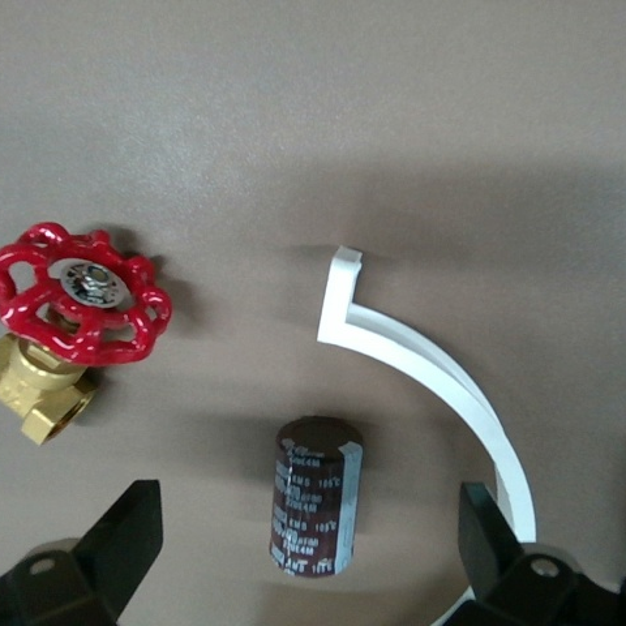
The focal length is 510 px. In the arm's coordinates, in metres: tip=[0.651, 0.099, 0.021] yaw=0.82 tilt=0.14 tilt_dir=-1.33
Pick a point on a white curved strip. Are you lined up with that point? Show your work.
White curved strip: pixel (442, 378)
Where the gripper would land: (310, 509)
Gap right in the image ≈ 0.042 m
Gap up in the image ≈ 0.046 m
Image right, in the arm's axes = (cos(yaw), sin(yaw)) = (cos(0.82), sin(0.82)) = (0.682, 0.731)
Image up, in the arm's axes = (-sin(yaw), cos(yaw)) = (-0.731, 0.682)
Move = gap right × image right + gap up × image up = 0.042 × (0.682, 0.731) + 0.046 × (-0.731, 0.682) = (-0.005, 0.062) m
Target = tip + move = (0.651, 0.099) + (-0.005, 0.062) = (0.646, 0.161) m
Length of the move = √((-0.005)² + 0.062²) = 0.062 m
Lined up (within 0.02 m)? 0.062 ≥ 0.02, so no
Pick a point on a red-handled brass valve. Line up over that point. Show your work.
Red-handled brass valve: pixel (59, 326)
Where the gripper would land: (310, 509)
Gap right in the image ≈ -0.065 m
Gap up in the image ≈ 0.065 m
Image right, in the arm's axes = (cos(yaw), sin(yaw)) = (cos(0.82), sin(0.82)) = (0.682, 0.731)
Image up, in the arm's axes = (-sin(yaw), cos(yaw)) = (-0.731, 0.682)
Move = gap right × image right + gap up × image up = -0.065 × (0.682, 0.731) + 0.065 × (-0.731, 0.682) = (-0.092, -0.003) m
Target = tip + move = (0.651, 0.099) + (-0.092, -0.003) = (0.559, 0.096) m
Length of the move = √((-0.092)² + (-0.003)²) = 0.092 m
Lined up before the move (within 0.02 m)? 0.092 ≥ 0.02, so no
